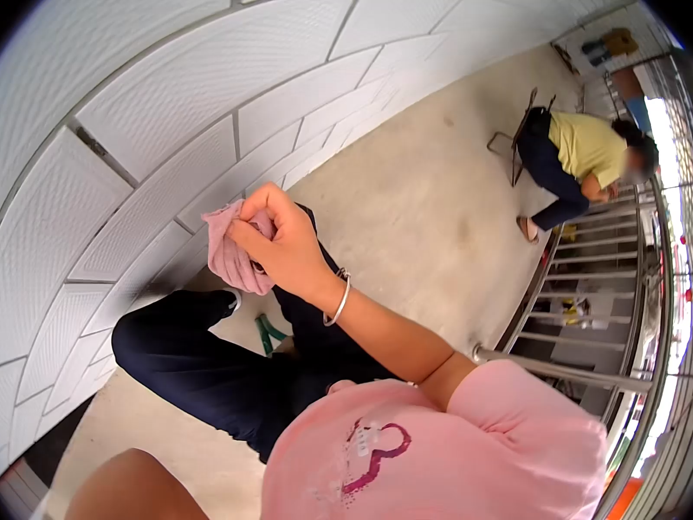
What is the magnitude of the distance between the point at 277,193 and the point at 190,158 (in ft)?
0.46

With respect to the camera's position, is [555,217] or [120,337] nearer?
[120,337]

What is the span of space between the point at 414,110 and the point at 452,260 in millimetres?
726

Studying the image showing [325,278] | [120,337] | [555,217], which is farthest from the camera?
[555,217]

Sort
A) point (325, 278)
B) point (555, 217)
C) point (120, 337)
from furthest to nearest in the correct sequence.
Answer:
point (555, 217) > point (120, 337) > point (325, 278)

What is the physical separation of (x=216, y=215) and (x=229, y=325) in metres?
0.67

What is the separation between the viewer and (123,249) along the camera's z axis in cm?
27.1

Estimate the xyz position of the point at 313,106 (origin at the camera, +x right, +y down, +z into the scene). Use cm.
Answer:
(-5.9, -27.8, 42.6)

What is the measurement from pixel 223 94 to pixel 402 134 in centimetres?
101.3

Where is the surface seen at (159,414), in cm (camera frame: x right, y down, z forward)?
(-63.4, 50.9, 62.3)

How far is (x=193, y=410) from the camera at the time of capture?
14.29 inches

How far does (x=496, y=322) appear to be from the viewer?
3.911 ft

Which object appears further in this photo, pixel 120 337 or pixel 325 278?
pixel 120 337

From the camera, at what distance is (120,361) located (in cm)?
30.0

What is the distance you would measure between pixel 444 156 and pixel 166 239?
3.806 ft

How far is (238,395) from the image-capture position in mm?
393

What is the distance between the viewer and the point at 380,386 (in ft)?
1.21

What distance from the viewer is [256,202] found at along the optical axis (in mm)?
235

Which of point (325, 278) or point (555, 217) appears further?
point (555, 217)

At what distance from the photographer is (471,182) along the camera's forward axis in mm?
1194

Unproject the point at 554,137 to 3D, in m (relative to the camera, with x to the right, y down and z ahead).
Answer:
(0.954, -0.584, 0.850)

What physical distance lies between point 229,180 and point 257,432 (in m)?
0.46

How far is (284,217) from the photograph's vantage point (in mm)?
235
